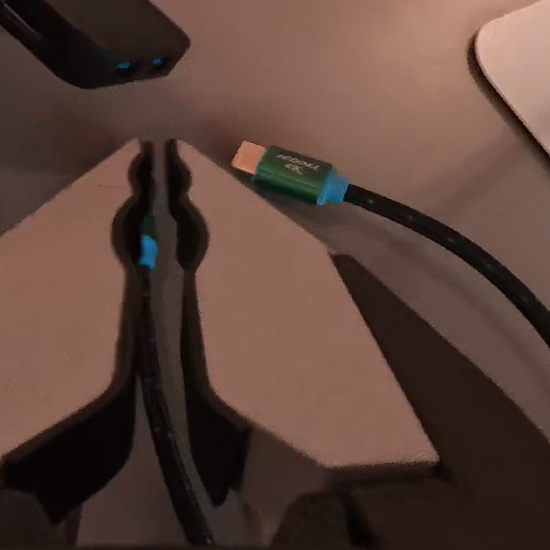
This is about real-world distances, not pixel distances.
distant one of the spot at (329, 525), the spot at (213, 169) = the spot at (213, 169)
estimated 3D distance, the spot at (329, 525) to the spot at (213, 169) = 0.074 m
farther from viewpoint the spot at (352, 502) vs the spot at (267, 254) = the spot at (267, 254)
